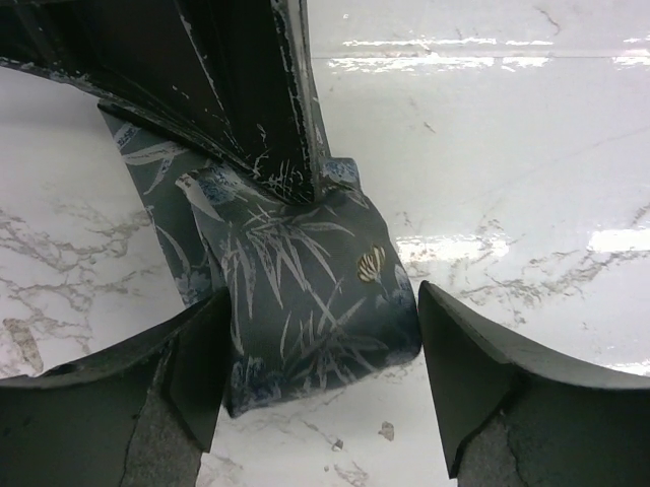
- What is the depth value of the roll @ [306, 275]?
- 12.5 centimeters
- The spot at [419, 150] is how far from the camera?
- 16.2 centimeters
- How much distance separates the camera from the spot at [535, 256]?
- 17.6 centimeters
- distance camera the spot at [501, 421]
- 8.0 centimeters
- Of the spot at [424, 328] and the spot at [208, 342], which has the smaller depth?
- the spot at [208, 342]
